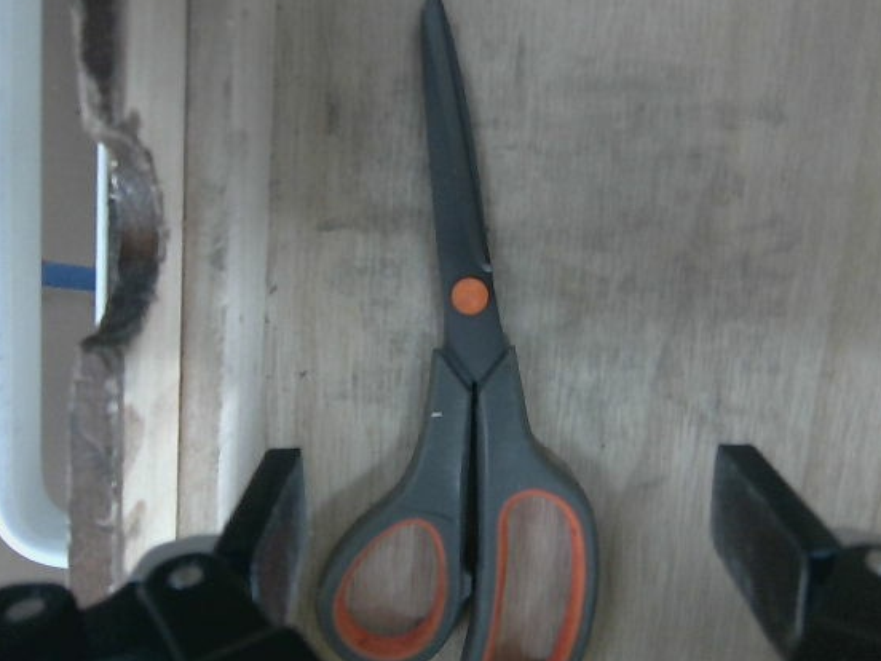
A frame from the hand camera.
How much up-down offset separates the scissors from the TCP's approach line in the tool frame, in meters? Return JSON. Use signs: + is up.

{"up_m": -0.020}

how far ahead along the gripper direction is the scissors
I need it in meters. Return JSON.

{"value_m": 0.039}

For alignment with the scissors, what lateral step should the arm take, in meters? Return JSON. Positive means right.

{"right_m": -0.007}

